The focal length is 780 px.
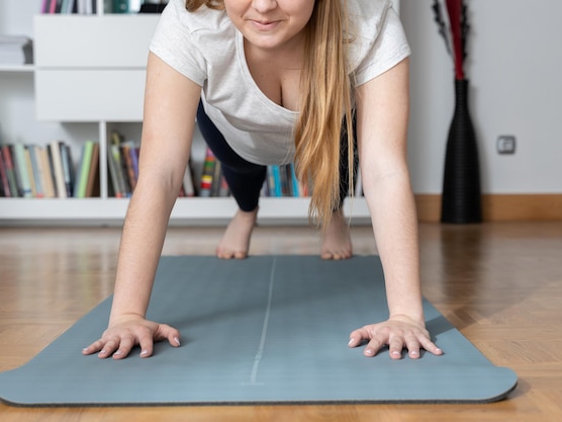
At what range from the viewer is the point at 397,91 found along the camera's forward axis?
1236 mm

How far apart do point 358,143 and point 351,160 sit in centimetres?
10

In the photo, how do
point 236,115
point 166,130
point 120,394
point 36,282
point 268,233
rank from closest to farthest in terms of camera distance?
1. point 120,394
2. point 166,130
3. point 236,115
4. point 36,282
5. point 268,233

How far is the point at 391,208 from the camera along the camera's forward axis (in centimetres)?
119

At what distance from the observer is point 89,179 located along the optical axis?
3.40 meters

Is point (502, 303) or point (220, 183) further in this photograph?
point (220, 183)

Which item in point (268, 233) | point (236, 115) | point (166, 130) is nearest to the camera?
point (166, 130)

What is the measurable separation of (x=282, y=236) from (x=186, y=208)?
55cm

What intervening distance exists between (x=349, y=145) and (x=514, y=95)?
2.65 m

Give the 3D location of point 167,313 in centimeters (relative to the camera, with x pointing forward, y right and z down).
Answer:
(140, -20, 18)

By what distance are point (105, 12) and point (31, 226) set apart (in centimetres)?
102

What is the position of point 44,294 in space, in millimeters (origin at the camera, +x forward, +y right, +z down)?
(1702, -517, 184)

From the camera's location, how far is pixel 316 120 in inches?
49.0

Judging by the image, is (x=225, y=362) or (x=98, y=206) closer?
(x=225, y=362)

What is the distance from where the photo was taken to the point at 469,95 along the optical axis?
11.9 feet

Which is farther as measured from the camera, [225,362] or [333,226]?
[333,226]

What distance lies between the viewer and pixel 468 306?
5.09 ft

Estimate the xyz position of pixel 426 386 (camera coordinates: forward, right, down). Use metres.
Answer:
(0.94, 0.17, 0.21)

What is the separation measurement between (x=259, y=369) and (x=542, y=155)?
9.72 ft

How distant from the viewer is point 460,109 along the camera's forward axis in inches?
136

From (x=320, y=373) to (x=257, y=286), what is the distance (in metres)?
0.71

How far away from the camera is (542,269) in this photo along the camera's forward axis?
2.05m

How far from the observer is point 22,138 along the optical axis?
3636 mm
